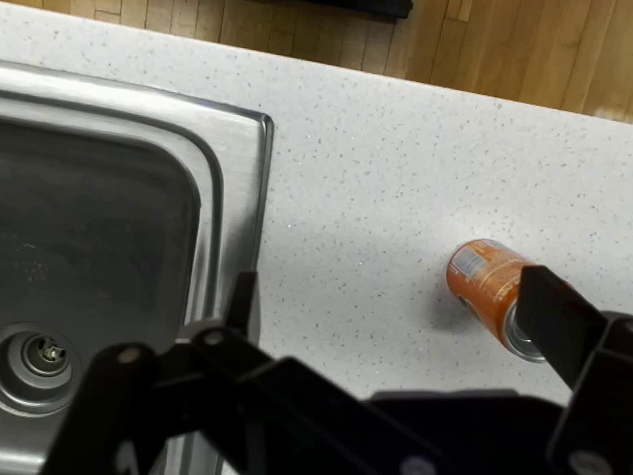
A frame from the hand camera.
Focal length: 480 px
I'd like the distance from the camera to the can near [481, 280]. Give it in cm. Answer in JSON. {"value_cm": 34.5}
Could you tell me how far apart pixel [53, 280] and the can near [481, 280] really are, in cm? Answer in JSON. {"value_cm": 41.0}
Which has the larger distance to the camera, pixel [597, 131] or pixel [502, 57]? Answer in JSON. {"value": "pixel [502, 57]"}
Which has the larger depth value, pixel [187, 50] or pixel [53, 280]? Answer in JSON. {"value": "pixel [53, 280]"}
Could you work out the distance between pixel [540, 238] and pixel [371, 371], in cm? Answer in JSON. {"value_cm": 18.0}
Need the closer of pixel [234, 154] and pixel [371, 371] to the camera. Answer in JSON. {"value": "pixel [234, 154]"}
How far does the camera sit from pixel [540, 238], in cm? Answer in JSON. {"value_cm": 40.8}
